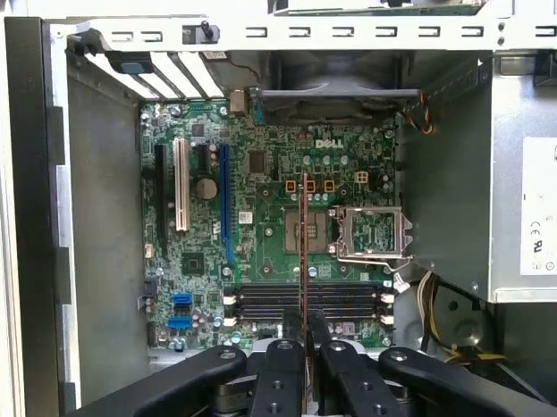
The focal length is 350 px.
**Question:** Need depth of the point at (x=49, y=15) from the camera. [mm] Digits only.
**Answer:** 343

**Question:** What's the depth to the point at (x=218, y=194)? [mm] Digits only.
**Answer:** 344

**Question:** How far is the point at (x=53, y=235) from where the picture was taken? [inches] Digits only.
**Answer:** 7.5

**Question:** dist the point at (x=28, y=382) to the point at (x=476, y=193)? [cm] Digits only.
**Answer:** 28.0

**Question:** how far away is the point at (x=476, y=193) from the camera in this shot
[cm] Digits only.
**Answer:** 21.3

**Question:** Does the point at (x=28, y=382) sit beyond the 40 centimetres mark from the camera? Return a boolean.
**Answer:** false

